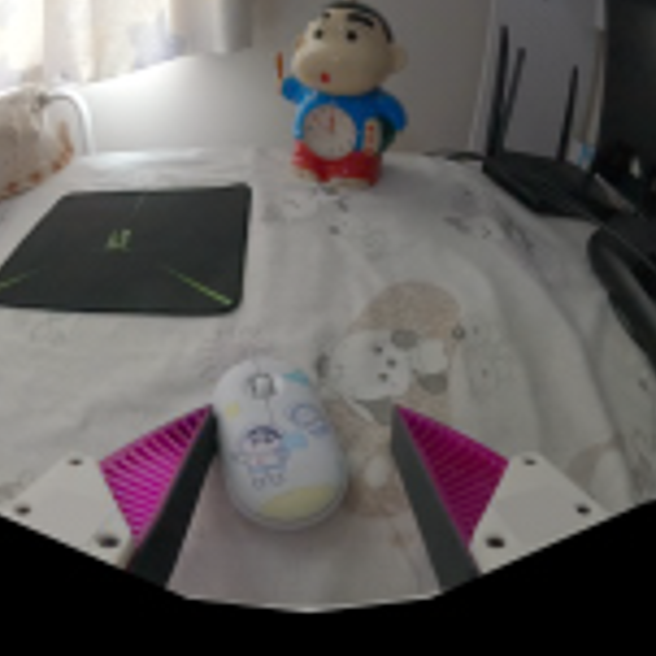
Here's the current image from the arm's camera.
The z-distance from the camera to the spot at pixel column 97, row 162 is 449 mm.
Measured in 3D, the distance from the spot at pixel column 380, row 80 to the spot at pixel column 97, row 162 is 418 mm.
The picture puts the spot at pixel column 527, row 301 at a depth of 309 mm.
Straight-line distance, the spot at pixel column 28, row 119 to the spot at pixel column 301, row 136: 411 mm.
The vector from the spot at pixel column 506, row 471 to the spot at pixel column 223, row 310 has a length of 221 mm.
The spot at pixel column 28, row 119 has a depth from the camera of 350 mm.
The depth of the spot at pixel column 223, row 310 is 271 mm.
